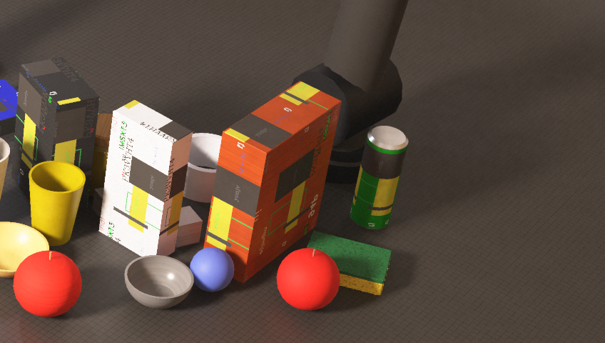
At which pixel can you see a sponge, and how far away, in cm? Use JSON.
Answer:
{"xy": [354, 261], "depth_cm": 210.0}

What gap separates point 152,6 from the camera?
2.597 metres

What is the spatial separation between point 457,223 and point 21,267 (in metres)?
0.621

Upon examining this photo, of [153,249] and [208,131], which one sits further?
[208,131]

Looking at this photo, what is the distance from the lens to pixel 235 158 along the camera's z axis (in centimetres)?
199.0

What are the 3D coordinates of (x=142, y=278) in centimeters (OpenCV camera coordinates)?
(-19.3, 12.8, 202.8)

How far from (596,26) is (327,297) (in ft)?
3.204

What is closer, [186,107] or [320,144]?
[320,144]

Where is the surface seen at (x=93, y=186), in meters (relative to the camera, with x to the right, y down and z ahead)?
(-0.266, 0.020, 2.147)

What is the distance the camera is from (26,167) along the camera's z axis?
2128mm

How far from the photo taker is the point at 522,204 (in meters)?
2.315

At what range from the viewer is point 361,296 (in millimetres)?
2085

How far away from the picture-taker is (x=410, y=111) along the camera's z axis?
246.7 cm

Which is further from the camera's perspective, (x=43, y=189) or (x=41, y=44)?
(x=41, y=44)

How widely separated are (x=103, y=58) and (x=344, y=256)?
55.6 cm

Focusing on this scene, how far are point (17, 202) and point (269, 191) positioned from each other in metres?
0.341

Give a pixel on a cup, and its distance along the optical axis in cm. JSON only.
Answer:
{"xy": [55, 199], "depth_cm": 201.7}

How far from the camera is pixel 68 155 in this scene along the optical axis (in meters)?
2.074

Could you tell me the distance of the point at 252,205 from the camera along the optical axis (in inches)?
78.91
